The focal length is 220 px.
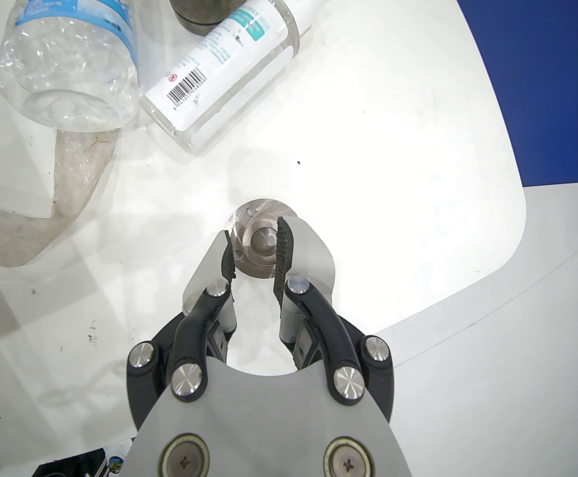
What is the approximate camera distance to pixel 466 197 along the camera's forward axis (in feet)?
0.549

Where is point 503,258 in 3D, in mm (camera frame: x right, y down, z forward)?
(200, 24, 176)

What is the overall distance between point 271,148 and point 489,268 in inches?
8.32

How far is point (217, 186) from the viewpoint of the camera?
153 millimetres

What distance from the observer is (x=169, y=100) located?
10.9cm

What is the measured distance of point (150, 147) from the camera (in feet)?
0.484

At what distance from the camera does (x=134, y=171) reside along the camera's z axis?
14.8cm

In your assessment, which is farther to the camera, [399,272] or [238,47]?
[399,272]

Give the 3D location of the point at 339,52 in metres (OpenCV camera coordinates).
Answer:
(0.045, -0.129, 0.150)

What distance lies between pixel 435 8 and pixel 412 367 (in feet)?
3.686

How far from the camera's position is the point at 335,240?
161mm

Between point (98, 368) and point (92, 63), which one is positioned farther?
point (98, 368)

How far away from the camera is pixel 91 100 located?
0.107m

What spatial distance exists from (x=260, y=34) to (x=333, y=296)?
0.562 feet

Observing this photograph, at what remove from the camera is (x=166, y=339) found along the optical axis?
7.4 centimetres

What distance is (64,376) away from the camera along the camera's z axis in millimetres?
152

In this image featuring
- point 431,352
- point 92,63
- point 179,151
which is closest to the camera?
point 92,63

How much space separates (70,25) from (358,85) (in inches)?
6.63

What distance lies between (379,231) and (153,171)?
0.552 ft

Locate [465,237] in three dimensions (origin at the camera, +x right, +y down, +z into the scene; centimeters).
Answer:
(15.5, 0.6, 17.0)

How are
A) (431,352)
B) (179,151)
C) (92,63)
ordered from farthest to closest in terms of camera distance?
1. (431,352)
2. (179,151)
3. (92,63)

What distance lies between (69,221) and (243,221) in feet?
0.383
